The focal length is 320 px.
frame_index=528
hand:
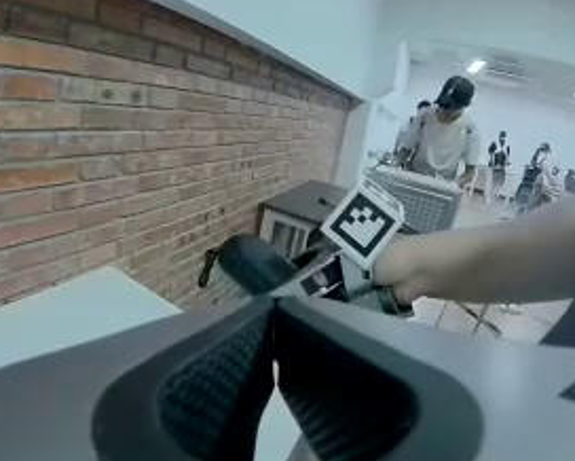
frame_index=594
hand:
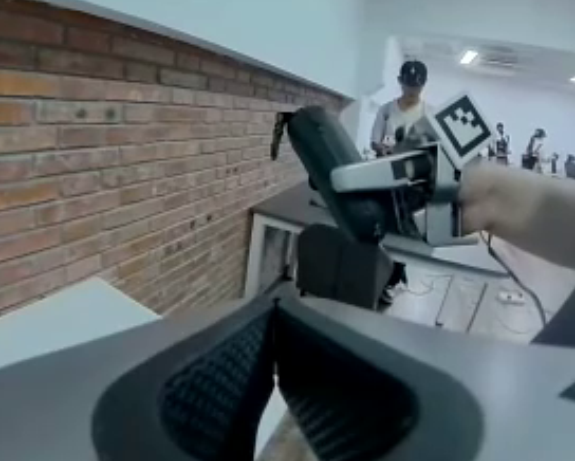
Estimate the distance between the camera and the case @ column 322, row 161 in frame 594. Roughly 33.3 cm.
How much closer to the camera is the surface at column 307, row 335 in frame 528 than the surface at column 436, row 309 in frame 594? 222.1 cm.
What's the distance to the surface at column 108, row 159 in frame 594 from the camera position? Roughly 75.4 cm.
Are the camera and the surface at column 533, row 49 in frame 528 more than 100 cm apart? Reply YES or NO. YES.
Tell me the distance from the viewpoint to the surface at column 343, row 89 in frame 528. Roughly 203.1 cm.
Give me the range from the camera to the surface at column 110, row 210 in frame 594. Roughly 81.6 cm.
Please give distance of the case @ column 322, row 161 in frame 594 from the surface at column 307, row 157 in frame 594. Roughly 1.8 cm.
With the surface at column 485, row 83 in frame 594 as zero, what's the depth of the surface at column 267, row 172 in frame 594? Roughly -337.7 cm.
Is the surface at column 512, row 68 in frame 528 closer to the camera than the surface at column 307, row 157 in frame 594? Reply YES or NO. NO.
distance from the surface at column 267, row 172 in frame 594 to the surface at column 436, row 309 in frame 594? Roughly 162.8 cm.
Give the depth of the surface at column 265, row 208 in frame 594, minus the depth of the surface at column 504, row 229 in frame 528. 131.6 cm.
